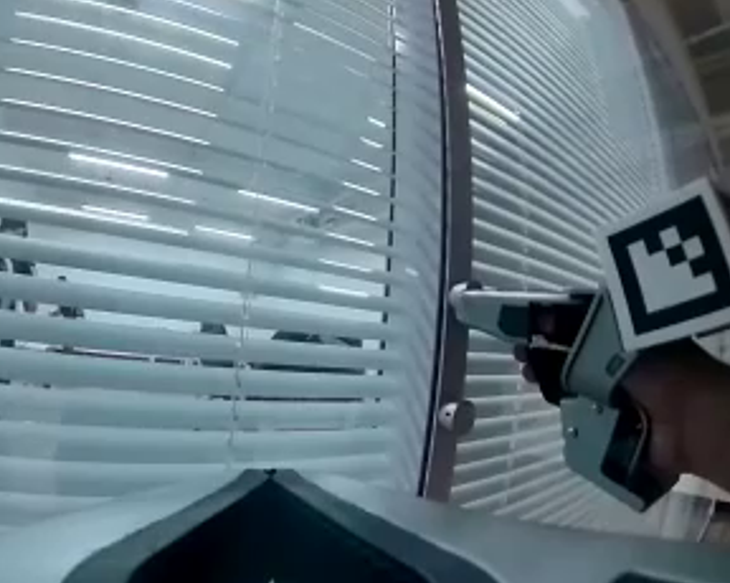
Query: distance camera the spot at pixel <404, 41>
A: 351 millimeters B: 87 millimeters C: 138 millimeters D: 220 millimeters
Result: A
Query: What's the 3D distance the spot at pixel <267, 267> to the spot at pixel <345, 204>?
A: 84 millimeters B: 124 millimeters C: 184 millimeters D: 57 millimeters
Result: A
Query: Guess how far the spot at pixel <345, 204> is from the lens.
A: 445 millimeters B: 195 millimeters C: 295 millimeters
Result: C
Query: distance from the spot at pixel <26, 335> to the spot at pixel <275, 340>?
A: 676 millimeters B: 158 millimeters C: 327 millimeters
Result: B
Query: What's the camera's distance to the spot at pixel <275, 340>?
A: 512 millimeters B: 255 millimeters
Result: B
